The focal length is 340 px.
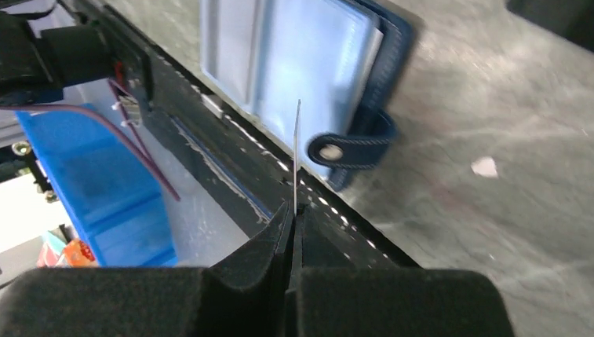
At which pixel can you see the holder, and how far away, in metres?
(300, 65), 0.179 metres

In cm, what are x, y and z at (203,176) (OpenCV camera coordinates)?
(-9.7, 0.8, 36.0)

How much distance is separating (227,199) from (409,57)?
23.9 centimetres

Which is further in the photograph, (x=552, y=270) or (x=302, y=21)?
(x=302, y=21)

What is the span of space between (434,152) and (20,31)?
0.403 metres

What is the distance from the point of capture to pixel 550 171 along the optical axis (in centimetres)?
11.7

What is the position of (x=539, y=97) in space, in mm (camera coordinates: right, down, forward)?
(82, -24, 111)

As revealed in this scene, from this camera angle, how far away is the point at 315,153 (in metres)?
0.150

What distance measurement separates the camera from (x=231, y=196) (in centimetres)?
32.6

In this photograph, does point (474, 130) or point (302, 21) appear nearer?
point (474, 130)

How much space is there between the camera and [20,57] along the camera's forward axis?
0.333m

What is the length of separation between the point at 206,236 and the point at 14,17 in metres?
0.303

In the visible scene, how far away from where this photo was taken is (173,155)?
0.411m

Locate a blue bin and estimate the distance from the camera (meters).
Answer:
(89,183), 0.489 meters

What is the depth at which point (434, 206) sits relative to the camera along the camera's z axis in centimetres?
16.1

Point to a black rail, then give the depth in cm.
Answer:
[206, 159], 33.4 cm

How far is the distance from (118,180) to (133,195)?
38 millimetres

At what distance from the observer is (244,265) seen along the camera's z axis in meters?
0.078

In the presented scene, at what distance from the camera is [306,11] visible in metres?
0.162

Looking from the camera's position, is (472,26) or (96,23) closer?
(472,26)

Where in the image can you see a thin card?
(295,173)
